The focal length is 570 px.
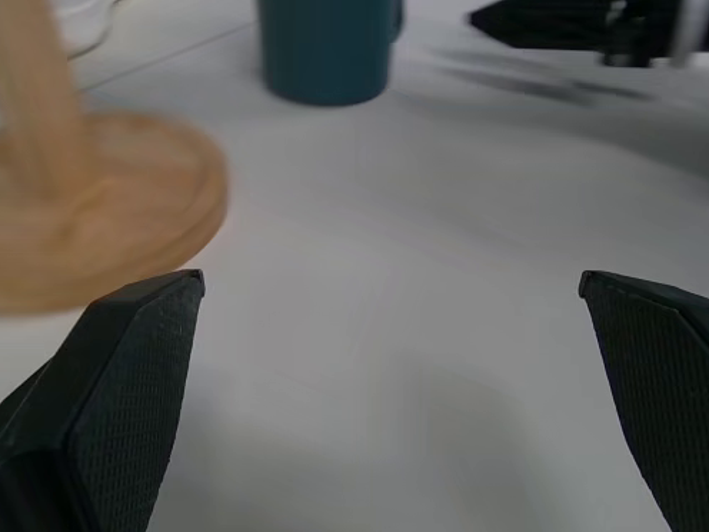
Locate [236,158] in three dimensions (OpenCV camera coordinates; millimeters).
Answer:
(-55, -50, 261)

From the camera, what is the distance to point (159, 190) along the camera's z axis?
0.724 ft

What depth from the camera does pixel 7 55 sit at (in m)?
0.176

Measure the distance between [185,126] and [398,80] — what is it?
13.6 centimetres

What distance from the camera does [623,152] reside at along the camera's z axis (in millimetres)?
276

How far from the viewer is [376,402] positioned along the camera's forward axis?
157 millimetres

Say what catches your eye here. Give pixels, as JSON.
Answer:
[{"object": "mug", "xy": [325, 0]}]

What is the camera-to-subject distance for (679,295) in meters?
0.083

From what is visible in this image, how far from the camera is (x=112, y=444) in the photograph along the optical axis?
2.57 inches

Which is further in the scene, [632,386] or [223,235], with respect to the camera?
[223,235]

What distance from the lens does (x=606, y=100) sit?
1.048 feet

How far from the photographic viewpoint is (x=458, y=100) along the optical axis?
0.314m

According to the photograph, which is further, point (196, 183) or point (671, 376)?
point (196, 183)

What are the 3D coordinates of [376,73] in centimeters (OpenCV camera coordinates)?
(1.2, -10.3, 30.1)

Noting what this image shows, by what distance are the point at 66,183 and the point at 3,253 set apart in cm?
3.4

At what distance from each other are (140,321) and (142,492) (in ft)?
0.073

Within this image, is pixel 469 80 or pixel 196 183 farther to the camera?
pixel 469 80

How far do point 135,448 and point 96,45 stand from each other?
0.354m
